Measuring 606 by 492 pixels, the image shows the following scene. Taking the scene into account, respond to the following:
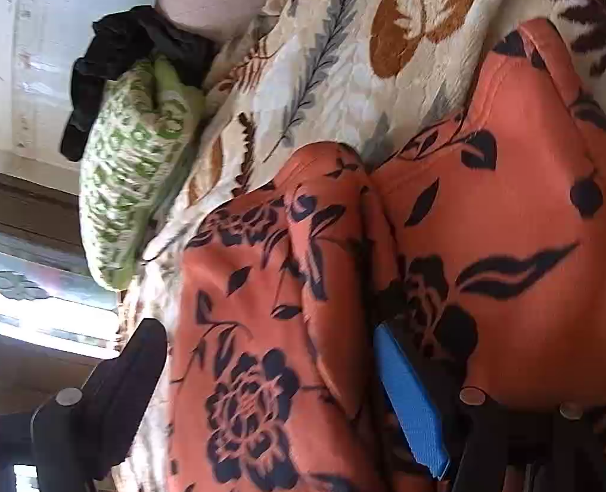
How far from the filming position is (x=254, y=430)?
0.13 m

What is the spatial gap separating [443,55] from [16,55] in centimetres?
115.1

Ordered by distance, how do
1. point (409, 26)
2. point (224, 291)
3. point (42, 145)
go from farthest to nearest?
point (42, 145)
point (409, 26)
point (224, 291)

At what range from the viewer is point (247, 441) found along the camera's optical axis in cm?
13.4

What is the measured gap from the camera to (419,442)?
7.3cm

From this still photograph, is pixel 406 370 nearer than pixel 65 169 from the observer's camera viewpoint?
Yes

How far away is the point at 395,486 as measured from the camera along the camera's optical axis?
3.78 inches

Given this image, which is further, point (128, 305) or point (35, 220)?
point (35, 220)

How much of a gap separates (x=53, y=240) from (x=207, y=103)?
0.95m

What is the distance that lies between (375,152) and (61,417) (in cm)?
22.0

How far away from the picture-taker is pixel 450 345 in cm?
11.5

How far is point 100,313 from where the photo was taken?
1133 mm

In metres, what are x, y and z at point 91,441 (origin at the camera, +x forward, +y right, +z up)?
(0.061, -0.044, -0.043)

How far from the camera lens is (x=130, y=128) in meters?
0.53

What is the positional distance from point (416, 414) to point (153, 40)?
692 millimetres

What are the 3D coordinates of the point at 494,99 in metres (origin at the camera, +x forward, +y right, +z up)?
(0.120, 0.076, 0.055)

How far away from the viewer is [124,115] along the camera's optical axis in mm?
532
